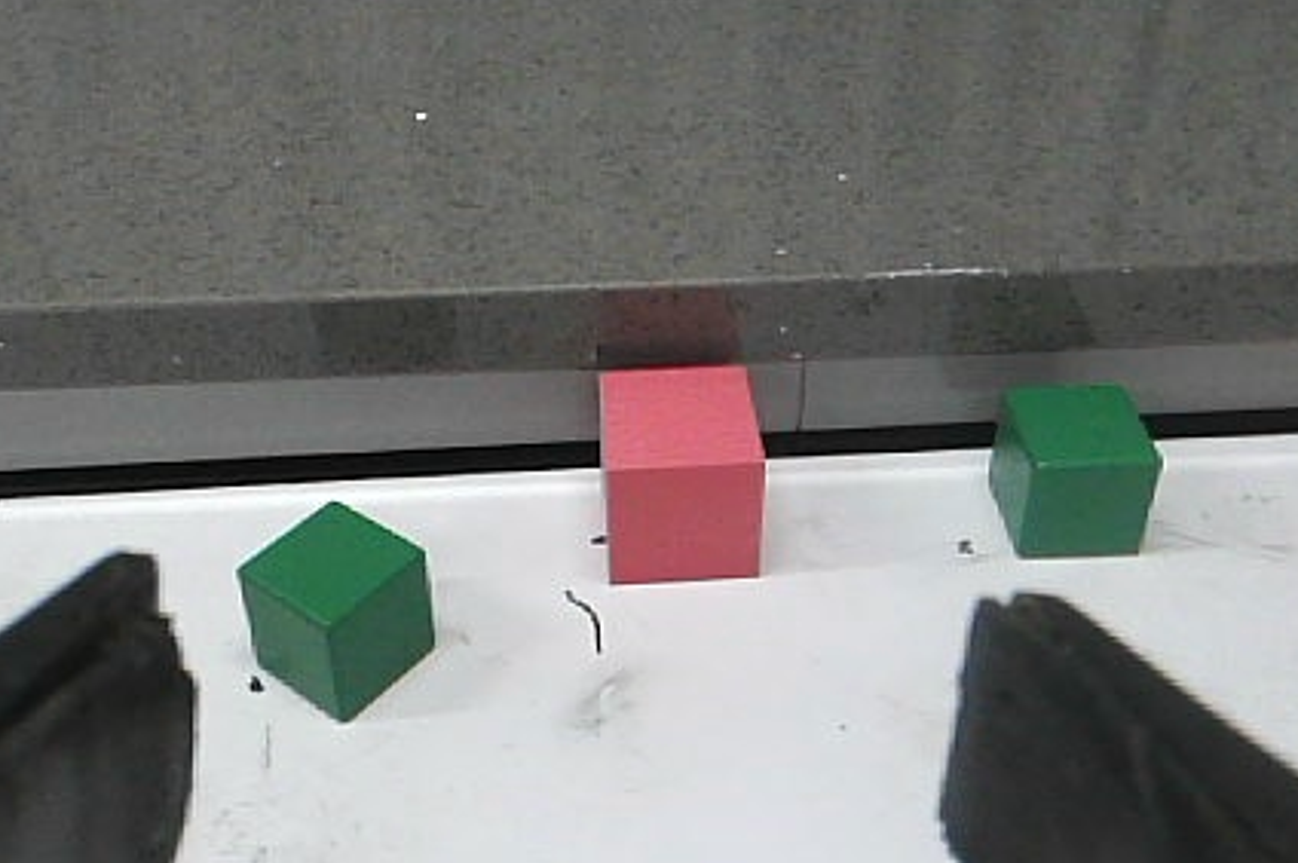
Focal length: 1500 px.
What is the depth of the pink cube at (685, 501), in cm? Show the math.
Real span ≈ 8.3 cm
Opposite edges: (678, 367), (690, 581)
Apparent span = sqrt((690 - 678)^2 + (581 - 367)^2) = 214 px
Distance = focal length * real span / apparent span = 1500 * 8.3 / 214 = 58.2 cm
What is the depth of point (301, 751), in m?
0.52
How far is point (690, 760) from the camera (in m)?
0.52
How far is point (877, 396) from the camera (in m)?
0.63
